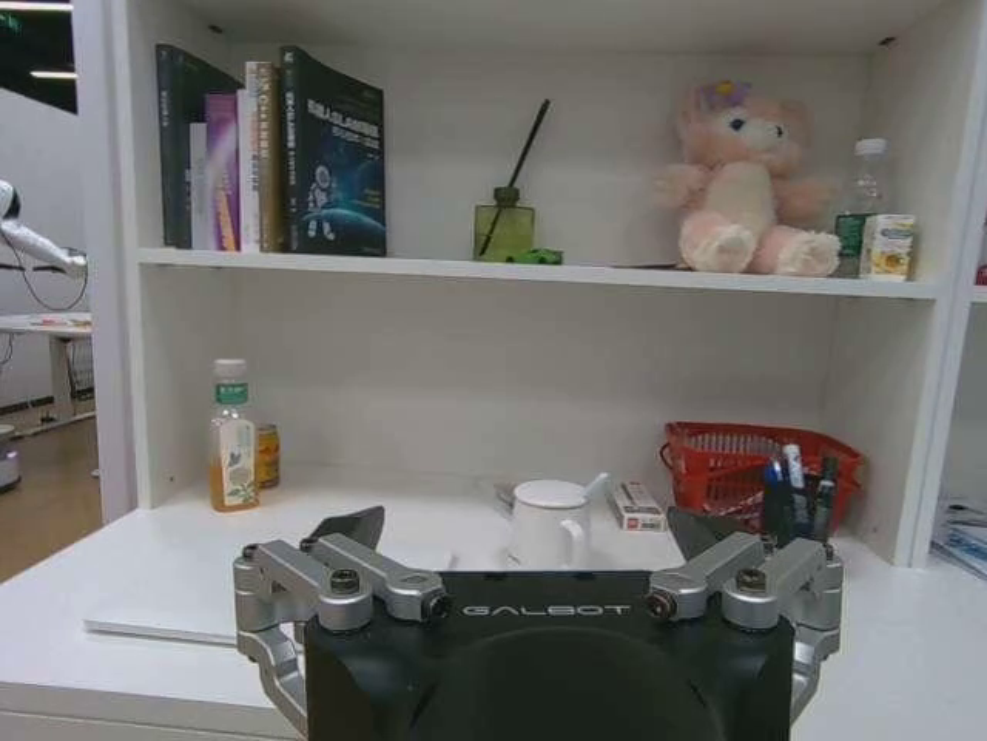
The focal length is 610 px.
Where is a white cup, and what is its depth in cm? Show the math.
Pixel: (549, 536)
Edges: (512, 524), (588, 524)
Size in pixels = 588 - 512 = 76 px
Physical size ~ 8.2 cm
Distance from the camera = focal length * physical size / size in pixels = 610 * 8.2 / 76 = 65.8 cm
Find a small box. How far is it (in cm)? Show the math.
Pixel: (636, 508)
Edges: (611, 506), (660, 506)
Size in pixels = 660 - 611 = 49 px
Physical size ~ 6.8 cm
Distance from the camera = focal length * physical size / size in pixels = 610 * 6.8 / 49 = 84.7 cm
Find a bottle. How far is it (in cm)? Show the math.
Pixel: (232, 431)
Edges: (230, 360), (234, 510)
Size in pixels = sqrt((234 - 230)**2 + (510 - 360)**2) = 150 px
Physical size ~ 20.1 cm
Distance from the camera = focal length * physical size / size in pixels = 610 * 20.1 / 150 = 81.7 cm
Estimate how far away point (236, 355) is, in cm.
100.5
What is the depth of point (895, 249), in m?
0.719
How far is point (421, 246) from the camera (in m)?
0.956
